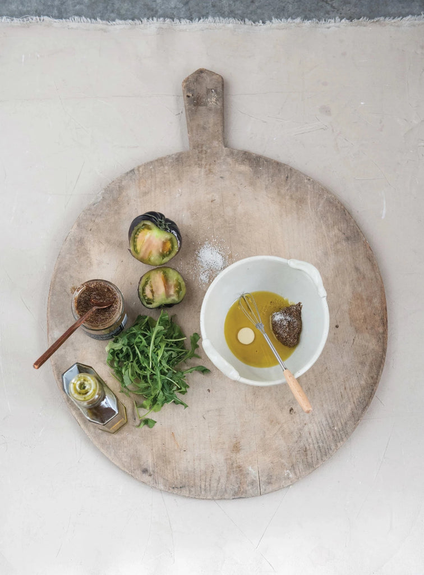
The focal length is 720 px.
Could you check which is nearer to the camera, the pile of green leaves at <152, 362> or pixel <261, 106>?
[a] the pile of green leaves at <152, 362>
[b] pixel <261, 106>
[a] the pile of green leaves at <152, 362>
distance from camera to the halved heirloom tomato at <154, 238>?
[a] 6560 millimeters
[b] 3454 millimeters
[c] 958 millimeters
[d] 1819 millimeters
[c] 958 millimeters
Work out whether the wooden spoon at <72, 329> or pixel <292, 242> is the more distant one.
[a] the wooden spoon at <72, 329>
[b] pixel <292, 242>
[b] pixel <292, 242>
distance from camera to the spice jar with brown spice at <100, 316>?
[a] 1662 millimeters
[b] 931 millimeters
[b] 931 millimeters
